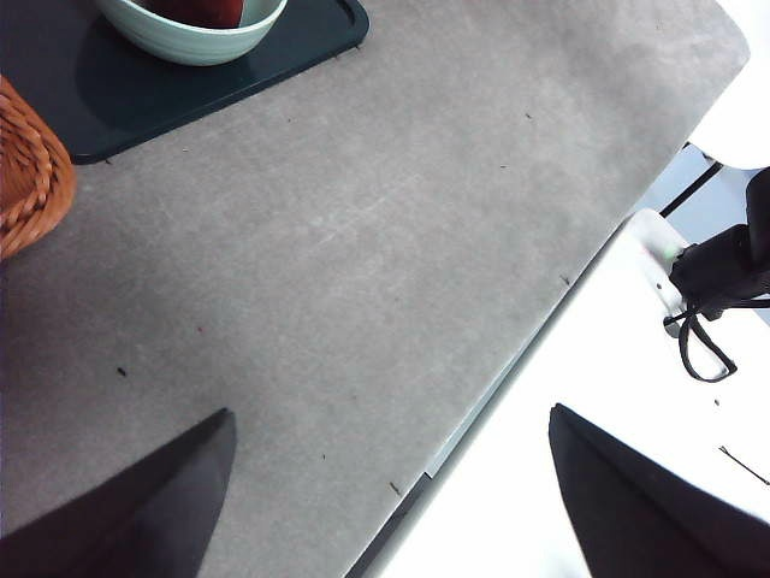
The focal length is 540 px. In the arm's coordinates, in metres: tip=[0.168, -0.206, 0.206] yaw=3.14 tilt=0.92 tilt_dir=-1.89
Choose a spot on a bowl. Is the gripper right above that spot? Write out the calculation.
Bowl: at (193, 48)
Where the gripper would land: (255, 514)
Offset right in the picture ≈ -0.074 m
Offset up in the picture ≈ 0.241 m
Picture right, in the arm's axes = (cos(yaw), sin(yaw)) = (cos(3.14), sin(3.14)) = (-1.000, 0.002)
Picture up, in the arm's axes = (-sin(yaw), cos(yaw)) = (-0.002, -1.000)
Move = offset right × picture right + offset up × picture up = -0.074 × (-1.000, 0.002) + 0.241 × (-0.002, -1.000) = (0.074, -0.241) m
Target = tip + move = (0.168, -0.206) + (0.074, -0.241) = (0.242, -0.447) m
Distance to move = √(0.074² + (-0.241)²) = 0.252 m
Lined up (within 0.02 m)? 0.252 ≥ 0.02, so no
